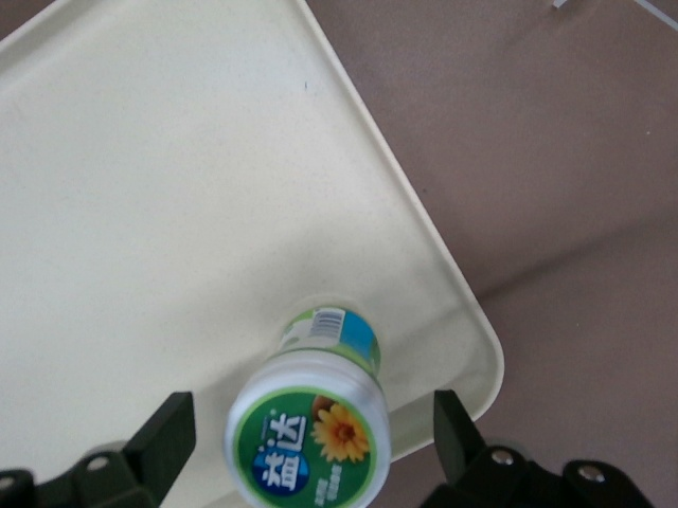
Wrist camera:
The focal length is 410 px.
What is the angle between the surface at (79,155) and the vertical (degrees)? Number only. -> 90
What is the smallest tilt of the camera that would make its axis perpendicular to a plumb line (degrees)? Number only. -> 81
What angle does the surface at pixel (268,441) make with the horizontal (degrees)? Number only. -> 2
